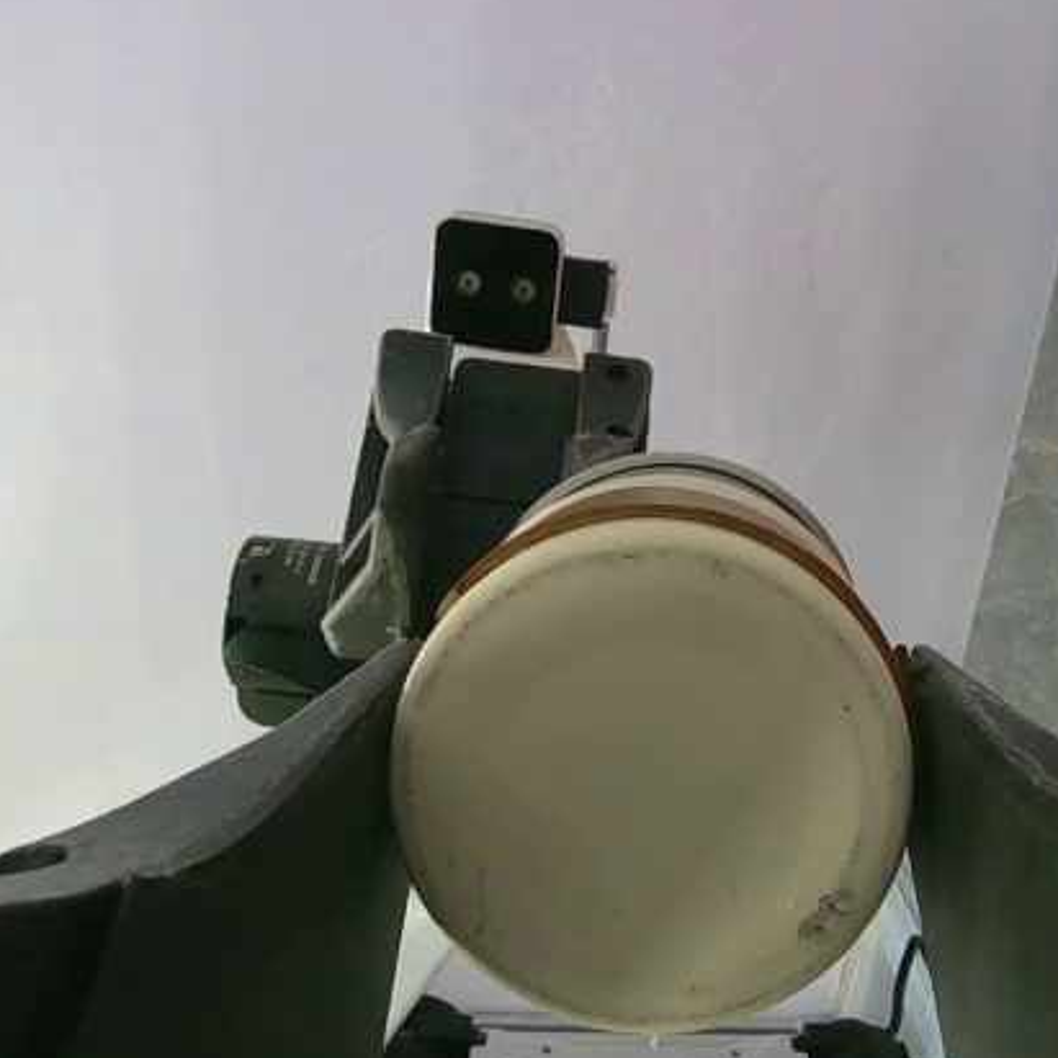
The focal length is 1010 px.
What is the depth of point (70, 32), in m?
0.612
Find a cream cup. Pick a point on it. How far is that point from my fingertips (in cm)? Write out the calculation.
Where the fingertips would meet: at (661, 675), depth ≈ 14.9 cm
Cream cup: at (652, 765), depth ≈ 12.0 cm
Forward = object depth − fingertip depth = 12.0 − 14.9 = -2.9 cm
Right of the fingertips ≈ -0.1 cm
Down from the fingertips ≈ 0.8 cm
Distance = √(forward² + right² + down²) = √((-2.9)² + (-0.1)² + 0.8²) = 3.0 cm
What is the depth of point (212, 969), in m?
0.072
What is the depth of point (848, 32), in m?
0.661
